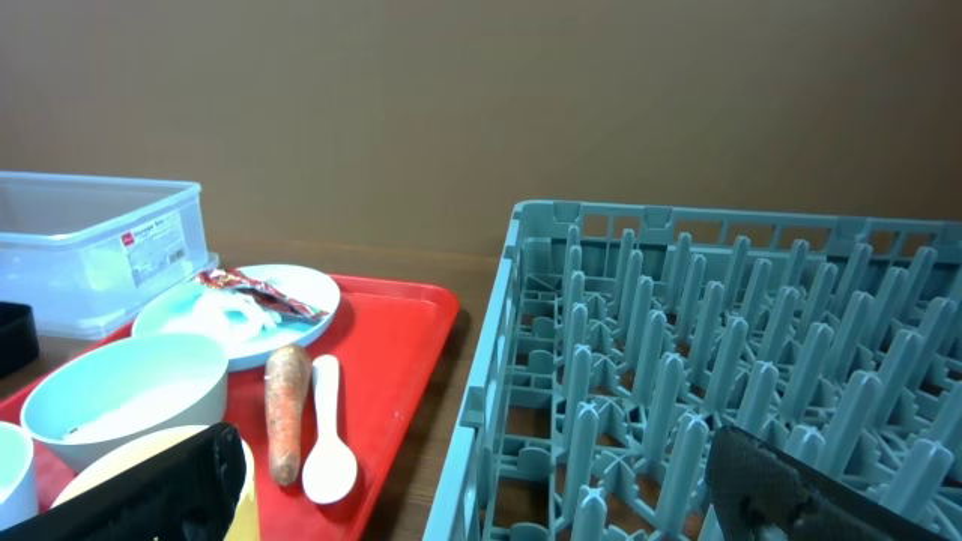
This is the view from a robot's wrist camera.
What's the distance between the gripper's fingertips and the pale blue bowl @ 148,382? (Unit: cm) 37.6 cm
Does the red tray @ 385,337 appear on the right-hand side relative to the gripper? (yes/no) No
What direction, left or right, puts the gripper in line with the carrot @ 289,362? Left
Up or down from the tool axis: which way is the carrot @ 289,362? Down
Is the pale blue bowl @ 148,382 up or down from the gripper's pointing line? Down
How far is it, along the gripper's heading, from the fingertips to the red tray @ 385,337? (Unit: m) 0.324 m
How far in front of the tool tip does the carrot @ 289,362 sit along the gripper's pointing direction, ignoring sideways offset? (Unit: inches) 9.4 in
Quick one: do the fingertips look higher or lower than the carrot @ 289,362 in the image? Lower
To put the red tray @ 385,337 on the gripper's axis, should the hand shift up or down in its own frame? Down
